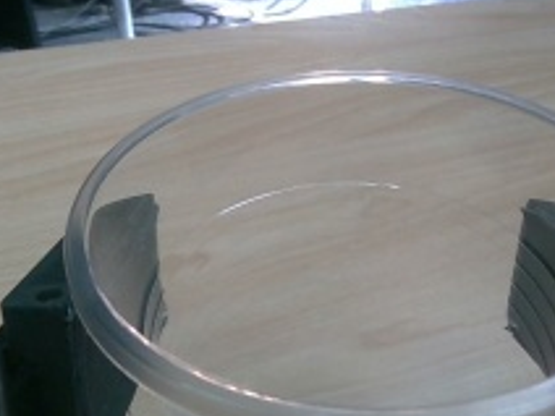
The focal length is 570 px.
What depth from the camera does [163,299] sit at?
0.390ft

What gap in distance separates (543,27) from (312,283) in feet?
0.99

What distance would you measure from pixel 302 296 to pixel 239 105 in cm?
7.3

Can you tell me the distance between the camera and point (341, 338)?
0.556ft

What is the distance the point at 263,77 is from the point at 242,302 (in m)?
0.18

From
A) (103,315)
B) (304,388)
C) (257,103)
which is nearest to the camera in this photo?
(103,315)

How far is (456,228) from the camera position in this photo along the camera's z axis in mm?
140

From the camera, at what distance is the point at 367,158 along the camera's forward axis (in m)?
0.14

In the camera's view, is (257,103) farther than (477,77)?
No

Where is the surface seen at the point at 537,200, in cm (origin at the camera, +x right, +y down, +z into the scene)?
(5.1, -0.1, 11.0)

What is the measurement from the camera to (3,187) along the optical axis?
22.9 cm

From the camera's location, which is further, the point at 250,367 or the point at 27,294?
the point at 250,367

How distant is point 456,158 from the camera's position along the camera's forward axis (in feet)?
0.42

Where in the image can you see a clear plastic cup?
(373,299)

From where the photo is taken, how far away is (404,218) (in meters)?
0.15

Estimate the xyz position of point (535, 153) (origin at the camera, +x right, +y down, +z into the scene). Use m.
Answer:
(0.050, -0.011, 0.110)

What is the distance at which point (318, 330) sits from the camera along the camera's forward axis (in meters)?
0.17

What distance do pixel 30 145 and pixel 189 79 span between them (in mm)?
91
